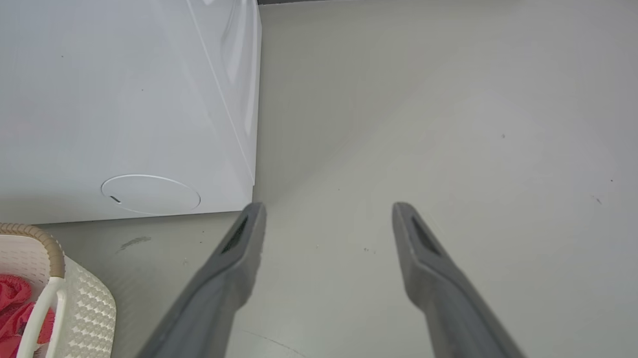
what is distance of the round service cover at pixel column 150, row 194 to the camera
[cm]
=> 39.9 cm or so.
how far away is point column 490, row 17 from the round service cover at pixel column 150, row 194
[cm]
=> Just about 81.6 cm.
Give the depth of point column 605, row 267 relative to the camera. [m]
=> About 0.424 m.
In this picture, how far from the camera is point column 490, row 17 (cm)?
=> I'd estimate 75.5 cm.
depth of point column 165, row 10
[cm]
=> 21.3 cm.
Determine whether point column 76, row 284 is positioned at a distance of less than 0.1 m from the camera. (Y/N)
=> N
